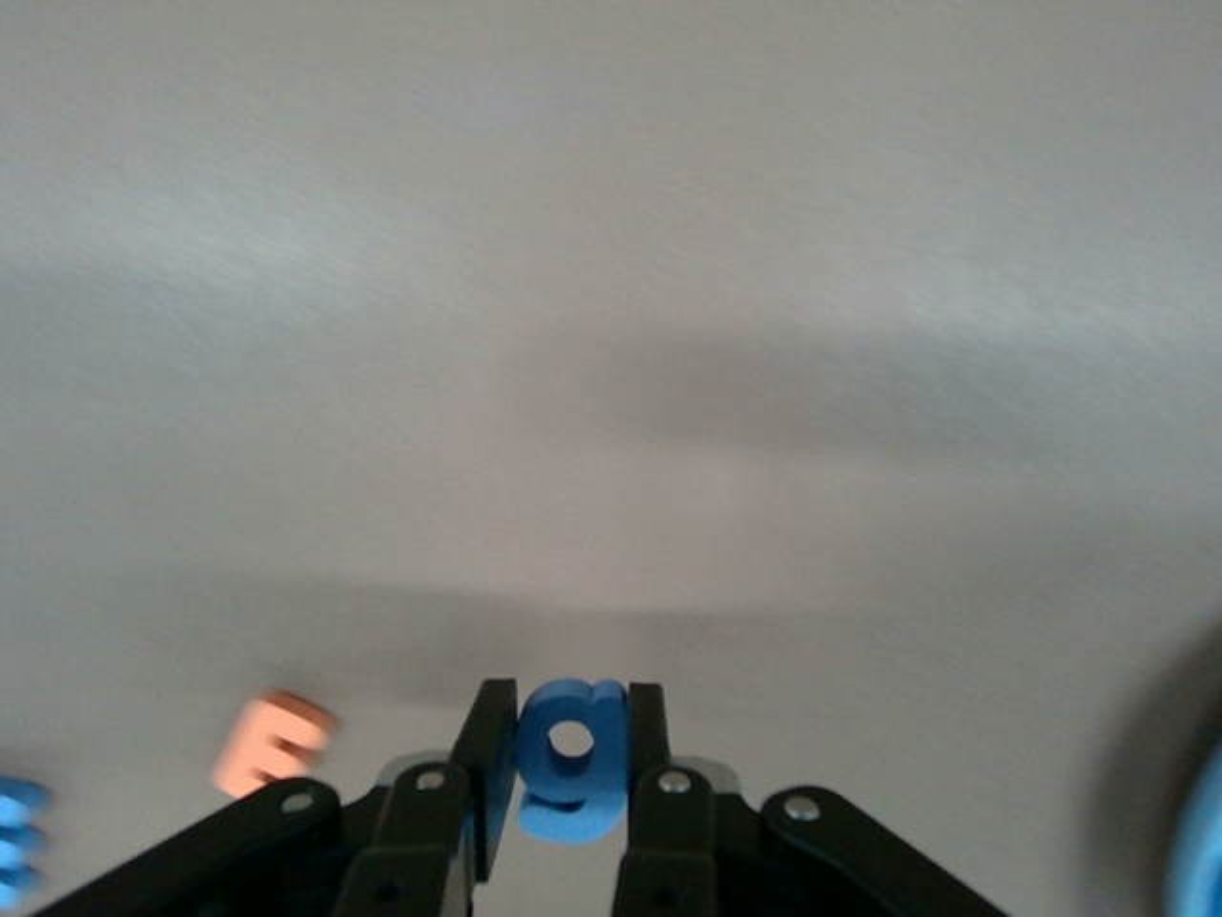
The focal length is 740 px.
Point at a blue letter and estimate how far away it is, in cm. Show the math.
Position in the image: (575, 761)
Opposite edges: (572, 679), (572, 843)
Apparent size = 843 - 679 = 164 px
True size ≈ 3.2 cm
Depth = focal length × true size / apparent size = 740 × 3.2 / 164 = 14.4 cm
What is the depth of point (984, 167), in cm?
19.3
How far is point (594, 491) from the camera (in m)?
0.206
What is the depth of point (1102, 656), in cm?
22.0
